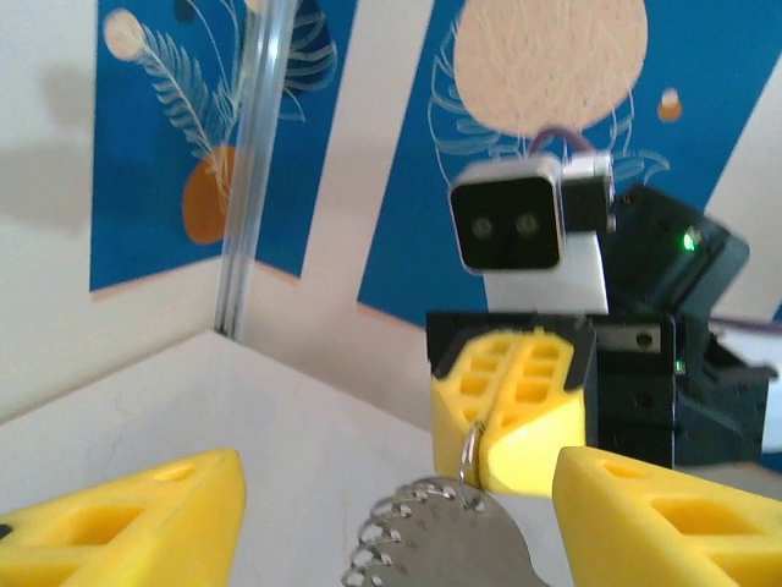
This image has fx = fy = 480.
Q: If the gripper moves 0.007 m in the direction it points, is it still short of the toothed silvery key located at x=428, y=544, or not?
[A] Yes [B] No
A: A
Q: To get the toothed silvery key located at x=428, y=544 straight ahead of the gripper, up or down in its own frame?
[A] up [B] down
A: B
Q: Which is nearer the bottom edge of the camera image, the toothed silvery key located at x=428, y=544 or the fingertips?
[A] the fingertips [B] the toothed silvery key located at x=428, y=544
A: B
